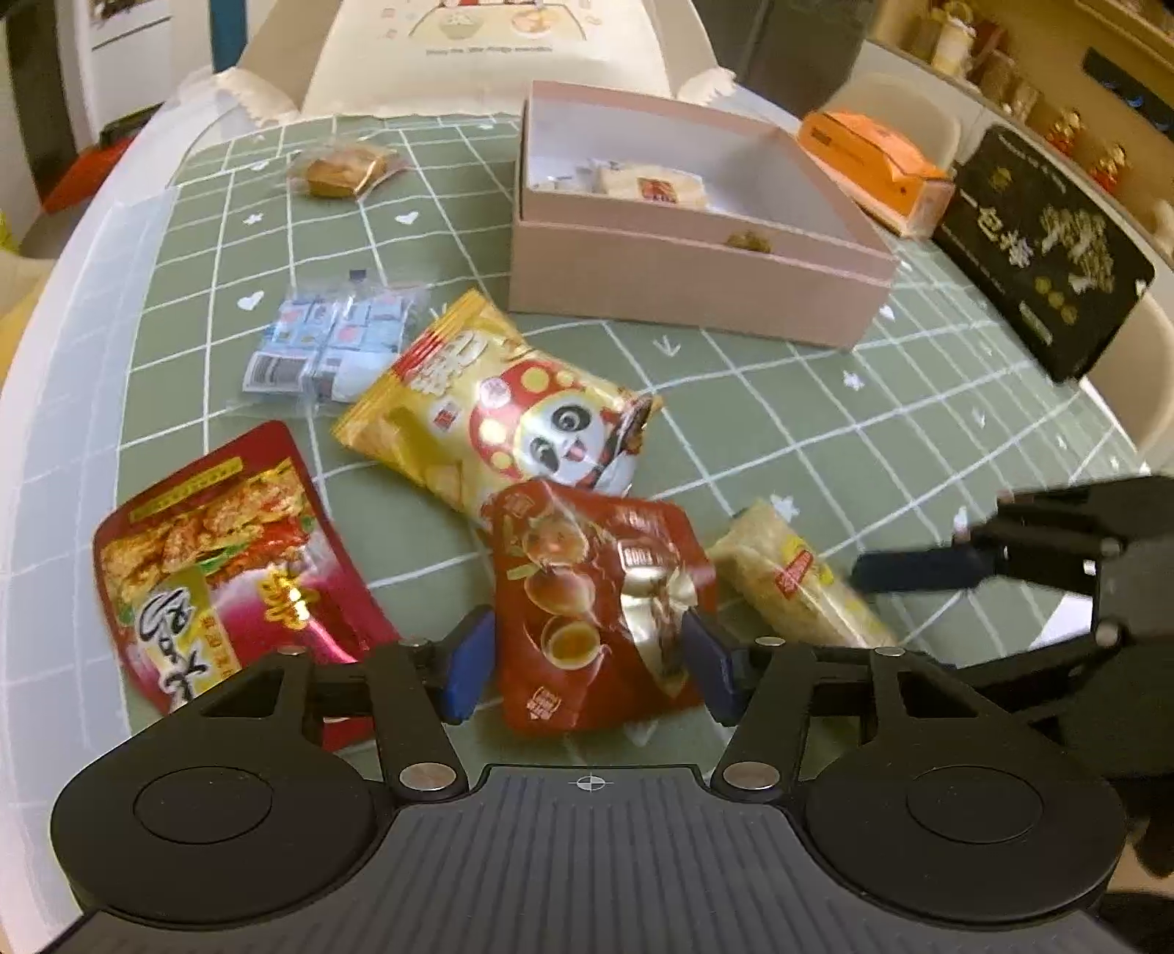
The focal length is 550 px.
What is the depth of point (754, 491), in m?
0.222
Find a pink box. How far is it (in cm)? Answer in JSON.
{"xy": [698, 279], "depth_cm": 24.8}
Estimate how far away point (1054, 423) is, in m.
0.317
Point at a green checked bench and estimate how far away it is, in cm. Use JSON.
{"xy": [771, 410], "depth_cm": 25.1}
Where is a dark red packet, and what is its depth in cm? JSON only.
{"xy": [594, 601], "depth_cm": 14.5}
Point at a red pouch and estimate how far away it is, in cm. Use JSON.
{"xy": [219, 557], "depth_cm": 15.1}
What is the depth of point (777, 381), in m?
0.263
